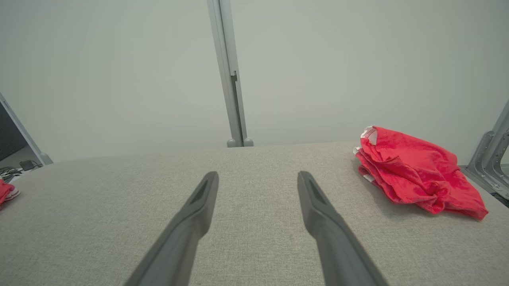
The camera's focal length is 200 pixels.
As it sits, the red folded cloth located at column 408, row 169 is 6.0 cm tall.
